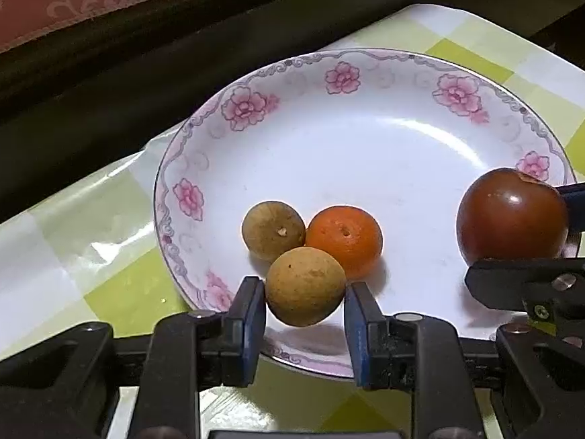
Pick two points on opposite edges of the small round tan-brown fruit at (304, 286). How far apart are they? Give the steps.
Physical size ≈ 2.4 cm
Edge pixels: (280, 256), (328, 316)
Size in pixels = √((328 − 280)² + (316 − 256)²) = 77 px
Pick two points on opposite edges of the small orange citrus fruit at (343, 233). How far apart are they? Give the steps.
Physical size ≈ 3.1 cm
Edge pixels: (316, 213), (378, 261)
Size in pixels = √((378 − 316)² + (261 − 213)²) = 78 px
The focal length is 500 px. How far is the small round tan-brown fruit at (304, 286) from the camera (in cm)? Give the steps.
Depth = focal length × physical size / size in pixels = 500 × 2.4 / 77 = 15.6 cm
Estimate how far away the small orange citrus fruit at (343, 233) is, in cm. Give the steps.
Depth = focal length × physical size / size in pixels = 500 × 3.1 / 78 = 19.9 cm
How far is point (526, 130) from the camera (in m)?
0.23
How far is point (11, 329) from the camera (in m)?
0.19
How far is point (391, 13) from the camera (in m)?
0.35
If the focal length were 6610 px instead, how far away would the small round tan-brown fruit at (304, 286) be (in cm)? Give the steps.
Depth = focal length × physical size / size in pixels = 6610 × 2.4 / 77 = 206.0 cm
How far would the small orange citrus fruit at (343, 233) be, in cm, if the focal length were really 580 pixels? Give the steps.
Depth = focal length × physical size / size in pixels = 580 × 3.1 / 78 = 23.1 cm
